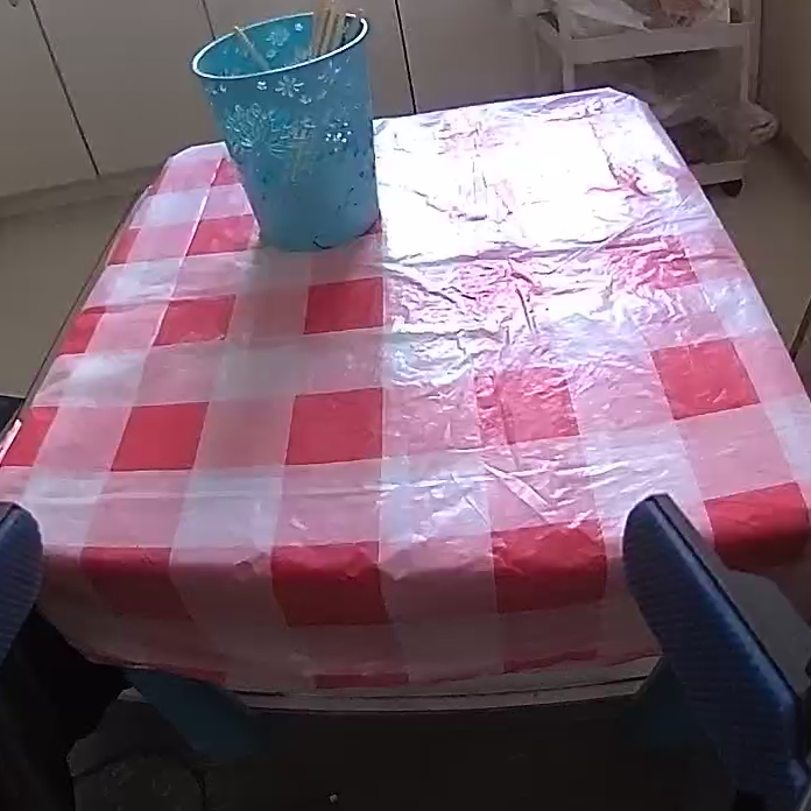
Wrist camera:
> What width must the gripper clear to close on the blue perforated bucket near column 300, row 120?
Close to 4.4 inches.
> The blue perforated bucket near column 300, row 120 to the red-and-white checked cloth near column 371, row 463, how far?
I'd say 9.5 inches.
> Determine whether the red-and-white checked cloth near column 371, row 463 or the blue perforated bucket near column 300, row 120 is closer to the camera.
Pretty sure it's the red-and-white checked cloth.
